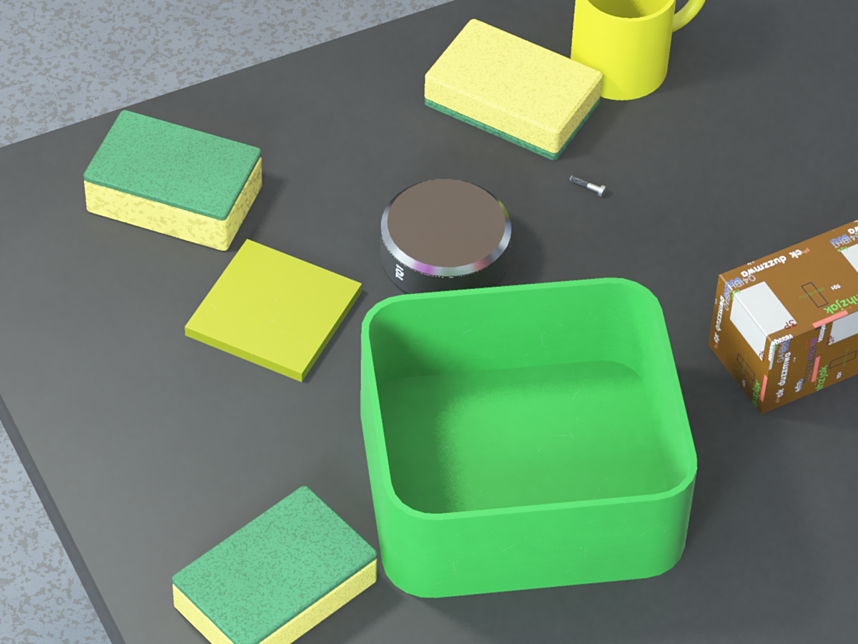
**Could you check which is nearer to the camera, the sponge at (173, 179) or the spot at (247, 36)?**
sponge at (173, 179)

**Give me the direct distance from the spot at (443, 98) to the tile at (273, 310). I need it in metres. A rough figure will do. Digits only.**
0.2

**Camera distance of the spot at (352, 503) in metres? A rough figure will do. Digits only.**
1.8

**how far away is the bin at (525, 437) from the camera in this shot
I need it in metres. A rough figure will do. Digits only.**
1.8

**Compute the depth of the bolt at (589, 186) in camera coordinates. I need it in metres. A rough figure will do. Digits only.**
2.0

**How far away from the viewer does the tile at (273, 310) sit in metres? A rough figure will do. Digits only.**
1.9

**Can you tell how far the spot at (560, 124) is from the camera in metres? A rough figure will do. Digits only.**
2.0

